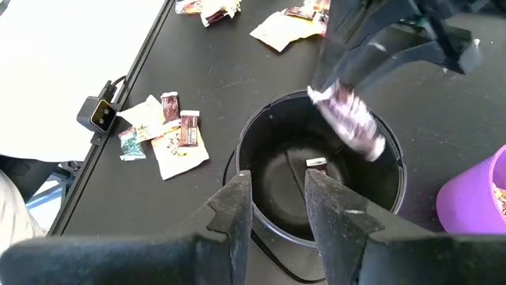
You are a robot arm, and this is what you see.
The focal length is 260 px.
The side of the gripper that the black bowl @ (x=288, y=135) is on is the right.
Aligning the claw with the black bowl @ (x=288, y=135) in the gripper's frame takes 0.04 m to the right and 0.07 m down.
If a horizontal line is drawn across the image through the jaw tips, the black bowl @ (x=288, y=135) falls above it.
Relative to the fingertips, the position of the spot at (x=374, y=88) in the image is higher.
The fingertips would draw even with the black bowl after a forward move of 0.27 m.
